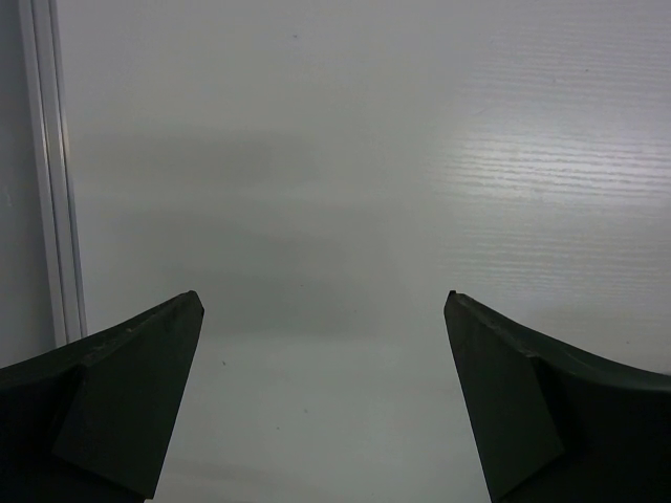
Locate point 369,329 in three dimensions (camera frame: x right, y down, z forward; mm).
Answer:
(21, 53, 282)

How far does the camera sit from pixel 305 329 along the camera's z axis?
11.30 inches

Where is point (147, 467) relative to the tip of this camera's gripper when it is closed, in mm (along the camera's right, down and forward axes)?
(-45, 40, -39)

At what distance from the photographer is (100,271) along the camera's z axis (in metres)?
0.295

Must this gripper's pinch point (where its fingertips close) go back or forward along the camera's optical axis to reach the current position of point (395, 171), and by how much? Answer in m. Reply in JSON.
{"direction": "forward", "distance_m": 0.111}

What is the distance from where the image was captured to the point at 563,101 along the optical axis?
0.243m

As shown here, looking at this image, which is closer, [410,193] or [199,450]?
[410,193]

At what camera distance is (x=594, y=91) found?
24.0 cm

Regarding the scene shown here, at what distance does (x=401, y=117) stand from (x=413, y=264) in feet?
0.307

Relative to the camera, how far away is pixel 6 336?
323 mm

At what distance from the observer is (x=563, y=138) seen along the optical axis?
24.6cm

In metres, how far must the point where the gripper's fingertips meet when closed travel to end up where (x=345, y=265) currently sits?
0.127

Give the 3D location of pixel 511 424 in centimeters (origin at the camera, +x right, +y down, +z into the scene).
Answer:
(4.0, 4.0, 9.5)

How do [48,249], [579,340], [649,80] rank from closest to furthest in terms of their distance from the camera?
[649,80]
[579,340]
[48,249]

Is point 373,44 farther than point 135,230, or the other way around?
point 135,230

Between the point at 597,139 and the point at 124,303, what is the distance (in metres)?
0.334

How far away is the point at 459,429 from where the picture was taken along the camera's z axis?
28.9 cm

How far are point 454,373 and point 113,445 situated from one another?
0.233m

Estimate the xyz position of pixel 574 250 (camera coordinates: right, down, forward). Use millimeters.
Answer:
(148, -1, 258)

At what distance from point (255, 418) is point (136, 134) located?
8.57 inches

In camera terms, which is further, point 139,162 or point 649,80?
point 139,162

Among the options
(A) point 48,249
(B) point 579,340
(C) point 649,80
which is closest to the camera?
(C) point 649,80

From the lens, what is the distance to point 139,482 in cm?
10.6

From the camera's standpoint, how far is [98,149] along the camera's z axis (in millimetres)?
278

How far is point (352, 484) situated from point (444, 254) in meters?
0.187

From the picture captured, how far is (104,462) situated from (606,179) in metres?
0.282

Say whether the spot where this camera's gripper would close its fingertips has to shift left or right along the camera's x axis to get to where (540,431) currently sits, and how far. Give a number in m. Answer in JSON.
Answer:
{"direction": "right", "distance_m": 0.047}
